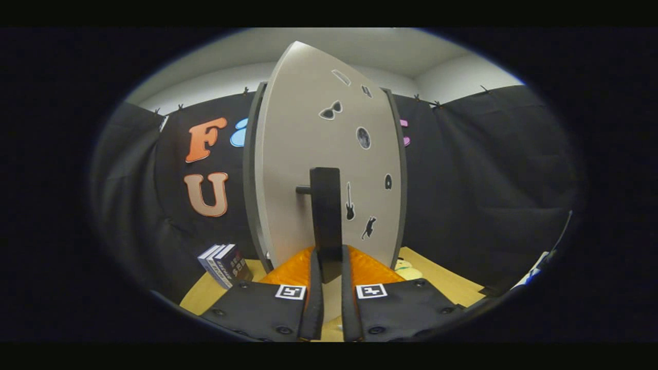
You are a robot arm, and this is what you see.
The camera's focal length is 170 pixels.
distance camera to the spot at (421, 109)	39.6 inches
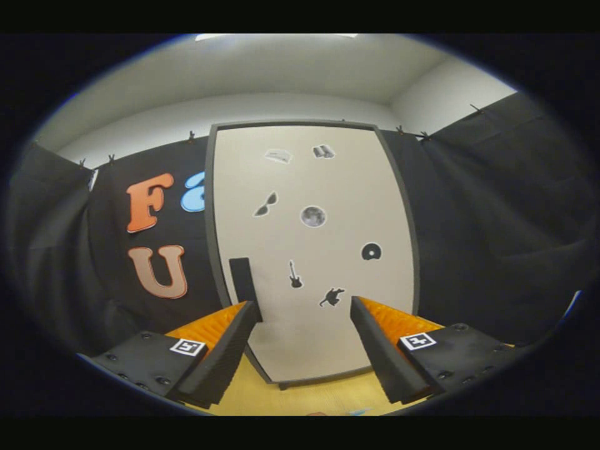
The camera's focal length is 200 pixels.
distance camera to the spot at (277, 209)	14.7 inches
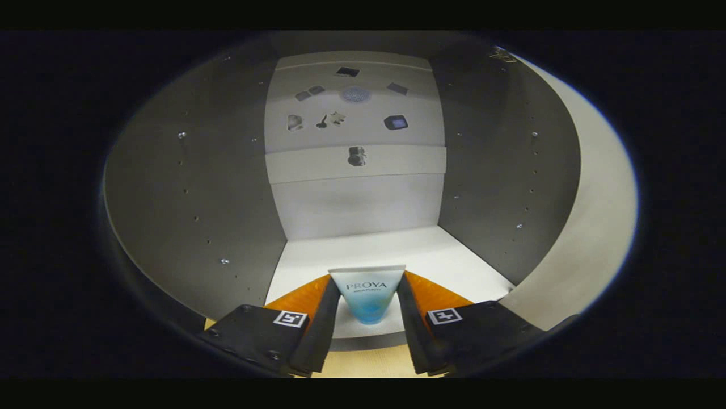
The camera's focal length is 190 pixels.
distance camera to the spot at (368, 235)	16.8 inches
